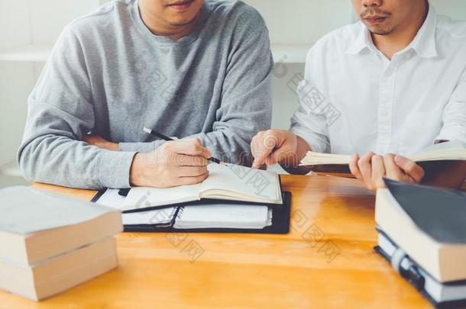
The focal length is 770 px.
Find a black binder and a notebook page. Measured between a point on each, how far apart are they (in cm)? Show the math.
Black binder: pixel (273, 229), depth ≈ 132.3 cm
Notebook page: pixel (223, 217), depth ≈ 134.4 cm
Gap in the image plane ≈ 8.8 cm
Depth gap = 134.4 − 132.3 = 2.1 cm
Straight-line distance = √(gap in the image plane² + depth gap²) = √(8.8² + 2.1²) = 9.0 cm
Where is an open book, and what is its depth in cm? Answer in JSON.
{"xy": [212, 188], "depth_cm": 138.4}
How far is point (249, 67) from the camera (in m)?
1.783
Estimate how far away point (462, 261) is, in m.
1.063
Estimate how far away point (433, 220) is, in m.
1.104
